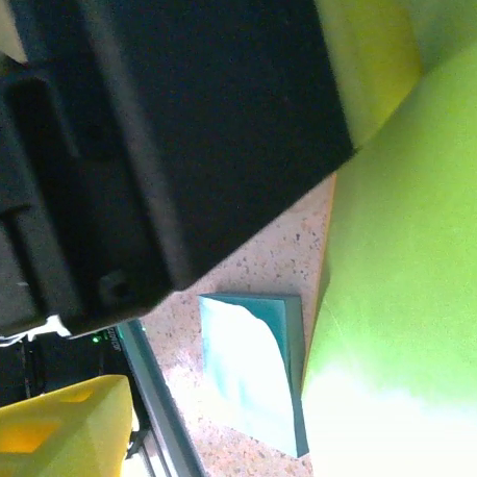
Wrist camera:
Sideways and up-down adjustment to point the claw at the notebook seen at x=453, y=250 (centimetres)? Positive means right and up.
(+7.0, +0.8)

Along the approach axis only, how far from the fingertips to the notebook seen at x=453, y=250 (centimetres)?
5.8

